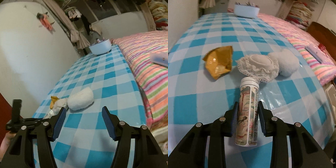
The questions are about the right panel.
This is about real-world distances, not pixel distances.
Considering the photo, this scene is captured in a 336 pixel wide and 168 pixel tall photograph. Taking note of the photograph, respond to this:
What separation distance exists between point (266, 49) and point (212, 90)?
0.213 metres

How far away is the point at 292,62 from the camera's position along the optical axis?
183mm

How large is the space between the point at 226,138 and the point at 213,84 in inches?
3.99

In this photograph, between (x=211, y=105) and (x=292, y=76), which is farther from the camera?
(x=292, y=76)

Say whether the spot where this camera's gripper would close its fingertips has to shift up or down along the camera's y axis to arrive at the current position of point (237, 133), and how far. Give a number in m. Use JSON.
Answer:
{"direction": "down", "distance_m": 0.027}

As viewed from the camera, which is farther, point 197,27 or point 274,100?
point 197,27

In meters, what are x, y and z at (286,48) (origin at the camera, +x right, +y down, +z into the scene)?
(0.151, -0.154, 0.301)

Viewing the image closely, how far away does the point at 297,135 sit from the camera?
5.3cm

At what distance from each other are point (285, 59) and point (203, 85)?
193 mm

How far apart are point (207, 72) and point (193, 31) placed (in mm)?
308

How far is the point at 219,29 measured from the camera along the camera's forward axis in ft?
0.906

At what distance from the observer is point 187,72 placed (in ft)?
0.455

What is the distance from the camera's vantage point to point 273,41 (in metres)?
0.304

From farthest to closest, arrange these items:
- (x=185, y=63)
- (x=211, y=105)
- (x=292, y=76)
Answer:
(x=292, y=76) > (x=185, y=63) > (x=211, y=105)

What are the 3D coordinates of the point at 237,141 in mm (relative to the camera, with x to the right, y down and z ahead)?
(-17, 73, 80)

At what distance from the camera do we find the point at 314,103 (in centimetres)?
18.0

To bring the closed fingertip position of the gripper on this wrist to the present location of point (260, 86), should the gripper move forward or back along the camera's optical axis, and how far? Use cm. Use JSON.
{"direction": "forward", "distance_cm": 3.4}

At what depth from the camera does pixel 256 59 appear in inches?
5.95

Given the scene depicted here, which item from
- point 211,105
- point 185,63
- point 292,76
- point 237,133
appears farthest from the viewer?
point 292,76

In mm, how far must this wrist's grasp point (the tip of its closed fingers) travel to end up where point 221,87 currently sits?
60

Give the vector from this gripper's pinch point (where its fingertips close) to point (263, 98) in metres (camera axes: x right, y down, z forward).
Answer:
(0.031, -0.009, 0.023)

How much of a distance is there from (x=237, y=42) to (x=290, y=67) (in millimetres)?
184

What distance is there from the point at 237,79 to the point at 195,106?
0.097 meters

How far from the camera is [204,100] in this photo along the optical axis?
121mm

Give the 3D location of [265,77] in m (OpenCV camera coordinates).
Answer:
(0.026, -0.012, 0.147)

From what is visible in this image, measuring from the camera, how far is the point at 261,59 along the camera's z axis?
150 mm

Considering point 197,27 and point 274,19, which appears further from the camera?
point 274,19
